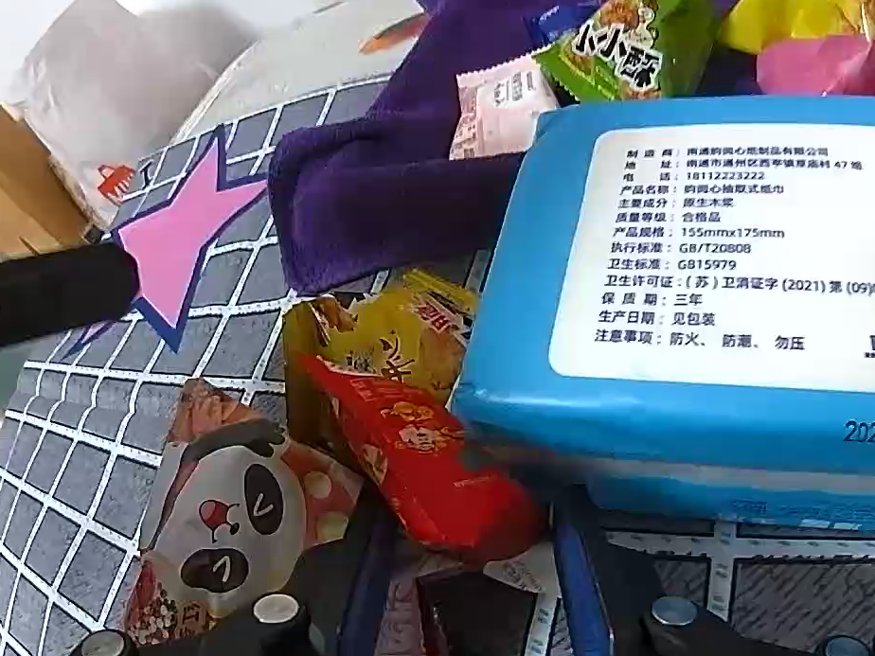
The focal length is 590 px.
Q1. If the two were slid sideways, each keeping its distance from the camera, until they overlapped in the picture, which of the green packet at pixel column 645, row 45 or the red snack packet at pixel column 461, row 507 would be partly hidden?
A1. the green packet

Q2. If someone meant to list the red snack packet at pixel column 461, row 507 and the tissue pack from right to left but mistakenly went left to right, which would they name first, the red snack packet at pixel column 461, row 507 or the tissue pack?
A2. the red snack packet

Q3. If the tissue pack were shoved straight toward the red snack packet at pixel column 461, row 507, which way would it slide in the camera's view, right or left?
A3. left

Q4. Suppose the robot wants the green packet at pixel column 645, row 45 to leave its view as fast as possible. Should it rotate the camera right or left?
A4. left

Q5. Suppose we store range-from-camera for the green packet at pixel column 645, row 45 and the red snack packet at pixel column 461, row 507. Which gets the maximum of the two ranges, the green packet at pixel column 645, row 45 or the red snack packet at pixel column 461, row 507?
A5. the green packet

